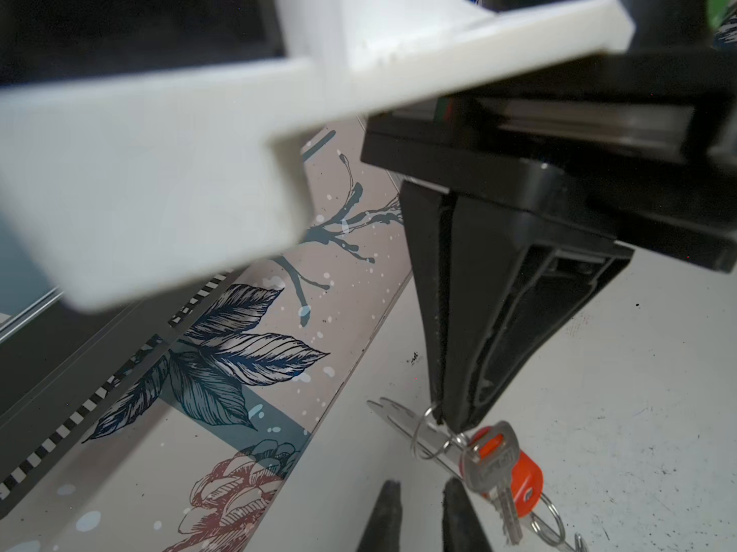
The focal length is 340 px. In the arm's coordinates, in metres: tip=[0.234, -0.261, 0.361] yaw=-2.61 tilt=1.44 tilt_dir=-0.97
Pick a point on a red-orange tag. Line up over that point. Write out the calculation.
Red-orange tag: pixel (526, 485)
Spot straight below the gripper: below the picture
Gap right in the picture: about 0.020 m
Gap up in the picture: about 0.023 m
Picture right, in the arm's axes = (cos(yaw), sin(yaw)) = (cos(-2.61), sin(-2.61)) = (-0.862, -0.507)
Picture up, in the arm's axes = (-sin(yaw), cos(yaw)) = (0.507, -0.862)
Move = gap right * picture right + gap up * picture up = 0.020 * (-0.862, -0.507) + 0.023 * (0.507, -0.862) = (-0.006, -0.030) m
New position = tip + move = (0.234, -0.261) + (-0.006, -0.030) = (0.228, -0.291) m
Length of the move = sqrt((-0.006)^2 + (-0.030)^2) = 0.031 m
Already lined up (within 0.02 m)? 0.031 >= 0.02, so no
